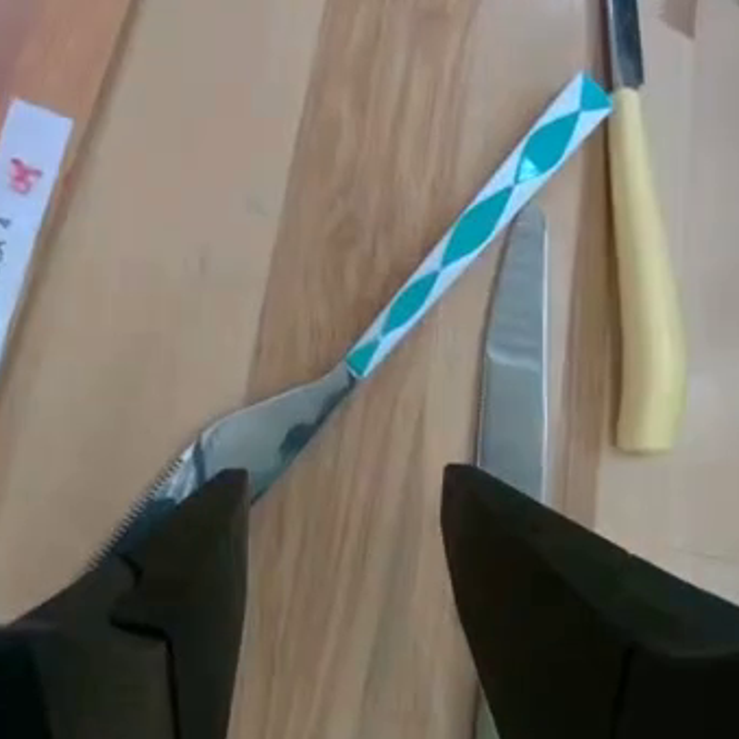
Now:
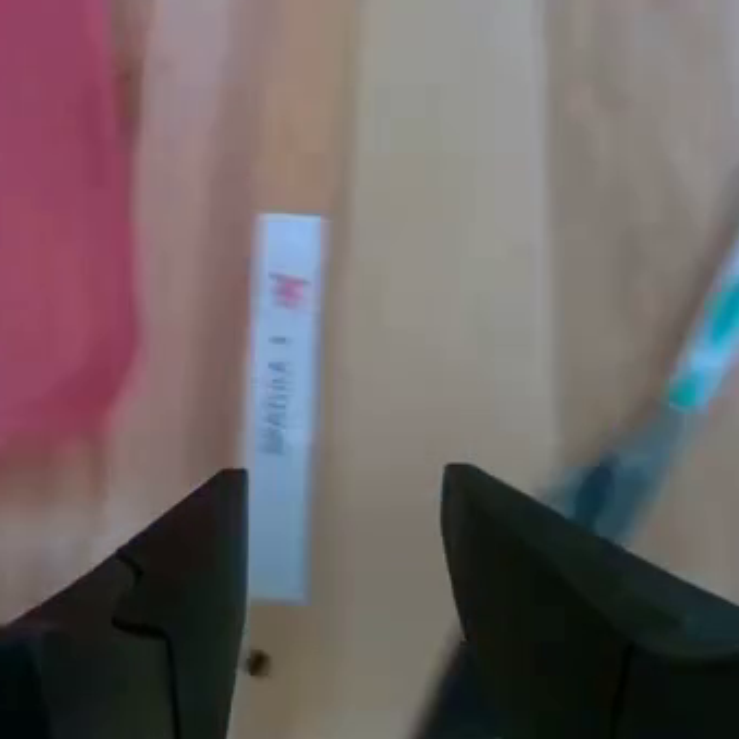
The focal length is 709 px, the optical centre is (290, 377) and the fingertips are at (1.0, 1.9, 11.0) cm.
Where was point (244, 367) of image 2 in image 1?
out of view
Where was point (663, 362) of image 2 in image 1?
[353, 333]
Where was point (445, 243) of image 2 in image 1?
[187, 179]
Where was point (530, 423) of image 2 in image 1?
[228, 356]
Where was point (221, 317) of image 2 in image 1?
out of view
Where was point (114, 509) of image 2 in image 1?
out of view
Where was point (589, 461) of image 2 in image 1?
[272, 399]
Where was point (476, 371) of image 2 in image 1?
[189, 299]
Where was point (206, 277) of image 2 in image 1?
out of view
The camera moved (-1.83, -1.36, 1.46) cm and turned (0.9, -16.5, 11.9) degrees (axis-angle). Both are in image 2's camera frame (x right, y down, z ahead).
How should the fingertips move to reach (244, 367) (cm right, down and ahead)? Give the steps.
In image 1: out of view, so can't triangulate
Estimated depth ≈ 14.2 cm
Right of the camera = (x - centre x) · depth / focal length = (244 - 290) · 14.2 / 709 = -0.9 cm
Down from the camera = (y - centre y) · depth / focal length = (367 - 377) · 14.2 / 709 = -0.2 cm
Offset = (right, down, depth) - fingertips = (-0.9, -0.2, 14.2) - (1.0, 1.9, 11.0) = (-1.9, -2.1, 3.2) cm
Between the fingers? no
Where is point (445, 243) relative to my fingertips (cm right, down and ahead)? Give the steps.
In image 1: (187, 179)
Lens distortion: small
Without the rotation = (187, 179) rotated by (-0.9, 16.5, -11.9) degrees = (354, 197)
Shift in x = 354 - 445 = -91 px
Pixels from centre = 354 - 290 = 64 px
Depth = (focal length · move right - pixels from centre · move ahead) / shift = (709 · (-1.83) - 64 · 1.46) / (-91) = (-1297.47 - 93.44) / (-91) = -1390.91 / (-91) = 15.3 cm
Right of the camera = (x - centre x) · depth / focal length = (445 - 290) · 15.3 / 709 = 3.3 cm
Down from the camera = (y - centre y) · depth / focal length = (243 - 377) · 15.3 / 709 = -2.9 cm
Offset = (right, down, depth) - fingertips = (3.3, -2.9, 15.3) - (1.0, 1.9, 11.0) = (2.3, -4.8, 4.3) cm
Between the fingers? no
